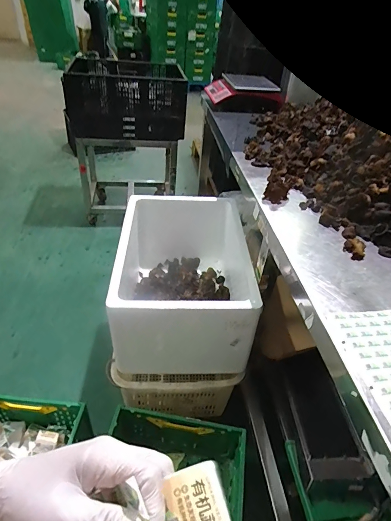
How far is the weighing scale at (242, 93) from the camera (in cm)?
159.0
